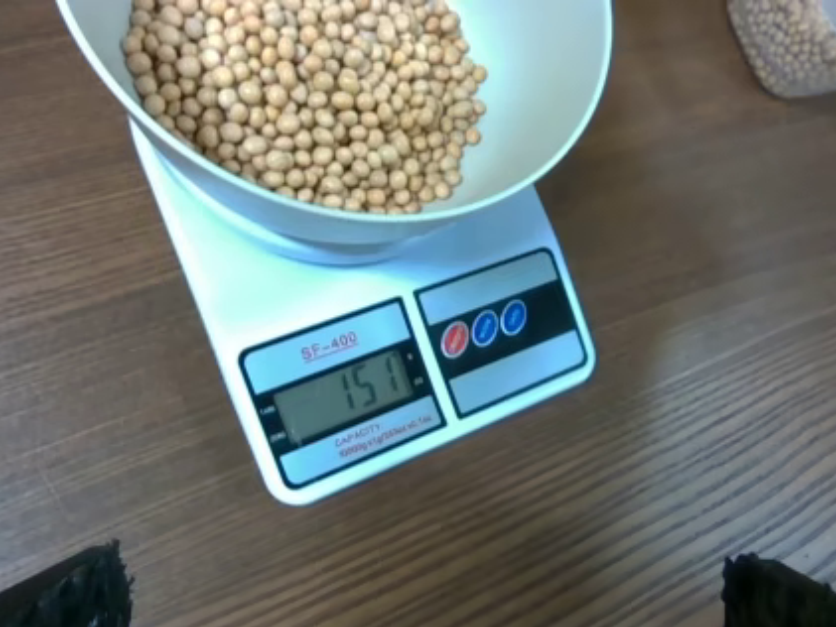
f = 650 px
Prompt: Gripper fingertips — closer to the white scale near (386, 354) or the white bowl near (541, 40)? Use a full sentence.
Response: The fingertips lie closer to one of the white scale and the white bowl: the white scale.

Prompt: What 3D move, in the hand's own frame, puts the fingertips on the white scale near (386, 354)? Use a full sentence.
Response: In the end effector's own frame, reaching the white scale near (386, 354) takes a move of 2.2 cm left, 3.9 cm down and 16.0 cm forward.

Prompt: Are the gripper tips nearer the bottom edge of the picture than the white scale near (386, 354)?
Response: Yes.

